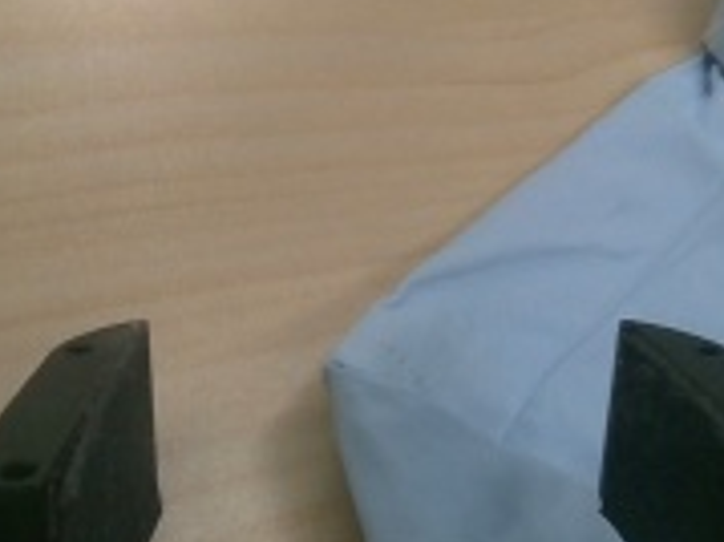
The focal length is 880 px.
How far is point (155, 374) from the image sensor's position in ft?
0.41

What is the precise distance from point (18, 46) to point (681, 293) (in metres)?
0.12

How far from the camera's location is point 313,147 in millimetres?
158

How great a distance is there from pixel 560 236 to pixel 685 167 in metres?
0.04

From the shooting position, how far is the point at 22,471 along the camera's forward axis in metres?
0.07

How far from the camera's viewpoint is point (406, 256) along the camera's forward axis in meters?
0.15

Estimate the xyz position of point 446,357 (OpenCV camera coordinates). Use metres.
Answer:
(0.013, 0.013, 0.134)

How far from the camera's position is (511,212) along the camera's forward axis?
162 millimetres

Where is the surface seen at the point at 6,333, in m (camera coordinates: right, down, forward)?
(-0.050, 0.009, 0.118)

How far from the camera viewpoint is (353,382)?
0.411ft

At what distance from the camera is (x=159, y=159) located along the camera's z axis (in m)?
0.14

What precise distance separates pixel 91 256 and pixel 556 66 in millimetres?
114

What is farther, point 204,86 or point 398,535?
point 204,86

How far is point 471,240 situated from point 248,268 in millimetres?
40

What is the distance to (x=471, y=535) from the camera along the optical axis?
0.10 m

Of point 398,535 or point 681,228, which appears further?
point 681,228

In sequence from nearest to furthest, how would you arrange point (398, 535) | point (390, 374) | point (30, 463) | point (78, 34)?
point (30, 463), point (398, 535), point (390, 374), point (78, 34)

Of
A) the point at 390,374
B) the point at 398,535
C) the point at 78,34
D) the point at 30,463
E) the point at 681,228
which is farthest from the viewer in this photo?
the point at 681,228

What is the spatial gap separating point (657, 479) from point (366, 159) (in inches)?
3.47

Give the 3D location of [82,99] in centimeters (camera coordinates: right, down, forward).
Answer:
(-4.7, -2.9, 14.5)

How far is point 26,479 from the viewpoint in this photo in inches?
2.56

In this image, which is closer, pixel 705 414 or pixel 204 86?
pixel 705 414

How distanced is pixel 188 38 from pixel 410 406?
8.4 centimetres
